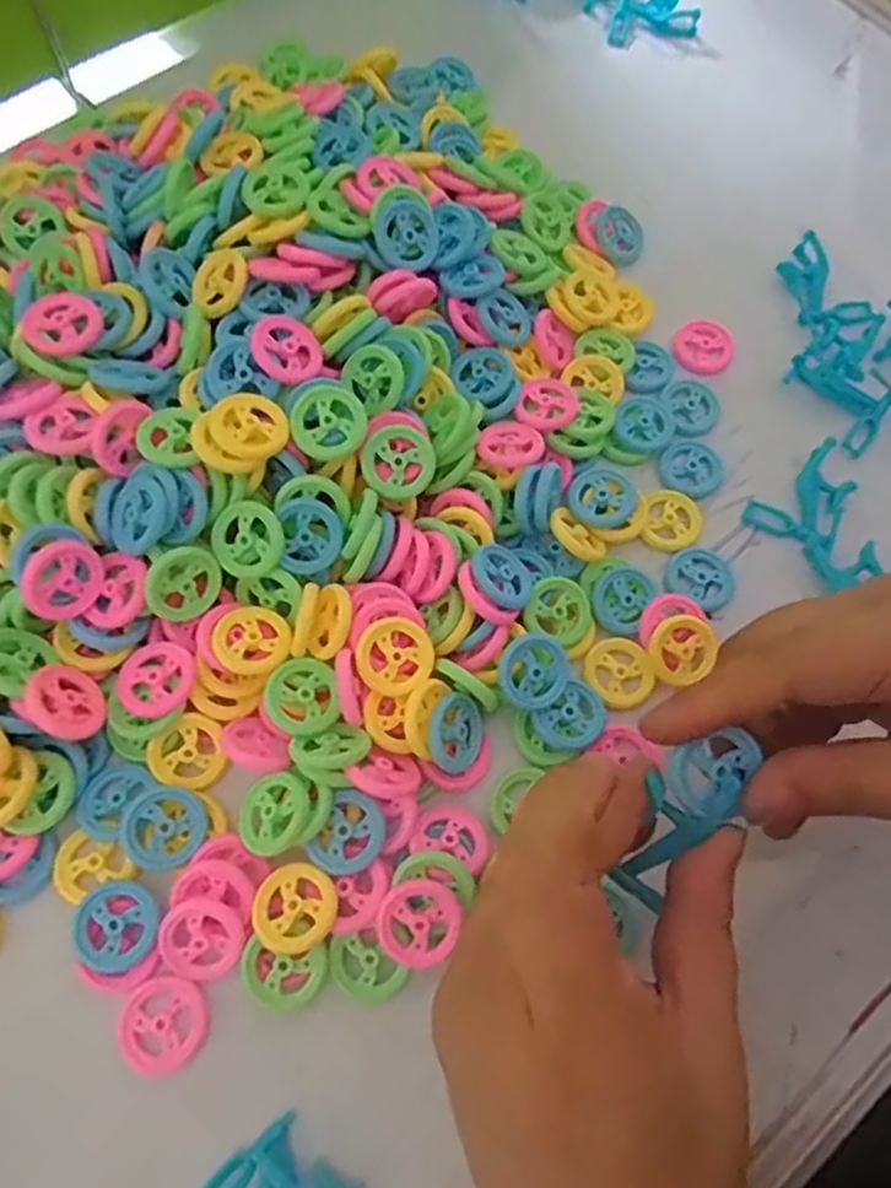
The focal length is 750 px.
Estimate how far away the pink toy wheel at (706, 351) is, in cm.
37.5
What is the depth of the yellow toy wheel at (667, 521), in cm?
33.7
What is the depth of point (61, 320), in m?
0.298
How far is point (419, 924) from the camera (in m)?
0.259
